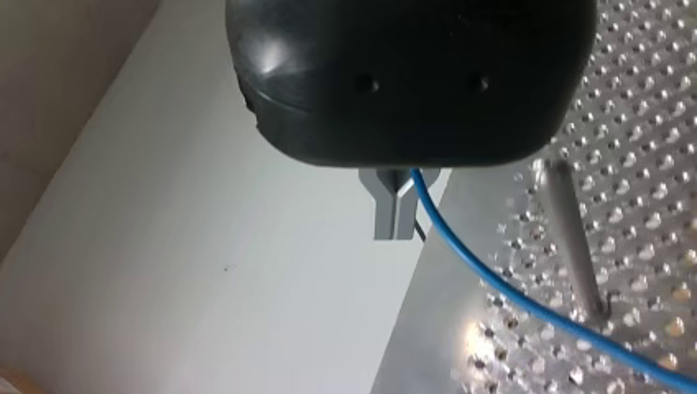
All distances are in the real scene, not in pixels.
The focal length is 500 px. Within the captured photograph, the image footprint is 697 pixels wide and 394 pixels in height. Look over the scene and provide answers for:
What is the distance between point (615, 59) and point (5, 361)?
6.460 feet

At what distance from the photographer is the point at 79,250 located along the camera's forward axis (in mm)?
1761

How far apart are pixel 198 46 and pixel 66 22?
1.864 ft

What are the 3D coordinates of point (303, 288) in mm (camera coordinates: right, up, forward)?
(-125, -186, 1228)

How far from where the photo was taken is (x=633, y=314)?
0.890 feet

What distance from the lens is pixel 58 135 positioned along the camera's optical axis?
6.968 feet

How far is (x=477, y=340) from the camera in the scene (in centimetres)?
30.3

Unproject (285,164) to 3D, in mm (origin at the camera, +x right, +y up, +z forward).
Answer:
(-203, 140, 1465)

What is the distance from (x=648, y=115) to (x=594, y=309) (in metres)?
0.137

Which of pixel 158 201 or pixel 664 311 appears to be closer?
pixel 664 311

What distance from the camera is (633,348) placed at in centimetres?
26.4

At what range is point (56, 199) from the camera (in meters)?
2.008

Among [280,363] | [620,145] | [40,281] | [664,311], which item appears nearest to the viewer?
[664,311]

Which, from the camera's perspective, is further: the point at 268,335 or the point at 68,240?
the point at 68,240

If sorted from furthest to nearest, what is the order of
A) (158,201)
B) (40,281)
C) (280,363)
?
(40,281) > (158,201) > (280,363)

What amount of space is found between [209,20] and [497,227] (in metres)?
2.054

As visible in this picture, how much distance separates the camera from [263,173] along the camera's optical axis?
1493 mm

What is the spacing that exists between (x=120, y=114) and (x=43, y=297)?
2.601 feet

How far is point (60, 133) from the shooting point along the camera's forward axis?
2127mm

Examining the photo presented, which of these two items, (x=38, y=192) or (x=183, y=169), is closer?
(x=183, y=169)

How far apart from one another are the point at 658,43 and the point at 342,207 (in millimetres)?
985

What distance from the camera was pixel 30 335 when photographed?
5.457 feet

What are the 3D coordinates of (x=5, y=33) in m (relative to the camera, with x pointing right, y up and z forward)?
(-1.331, 0.685, 1.900)
